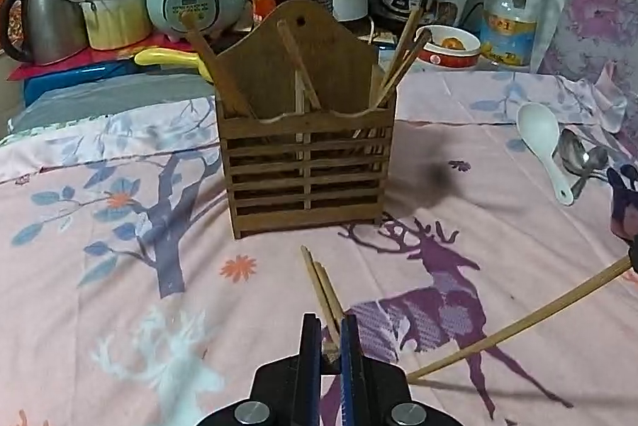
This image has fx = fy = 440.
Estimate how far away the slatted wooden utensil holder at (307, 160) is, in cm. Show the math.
Physical size ≈ 14.4 cm
Edges: (218, 124), (396, 102)
Size in pixels = √((396 − 218)² + (124 − 102)²) = 179 px
Distance = focal length × physical size / size in pixels = 440 × 14.4 / 179 = 35.4 cm
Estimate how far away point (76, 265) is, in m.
0.348
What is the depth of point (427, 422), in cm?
7.5
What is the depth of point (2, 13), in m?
0.670
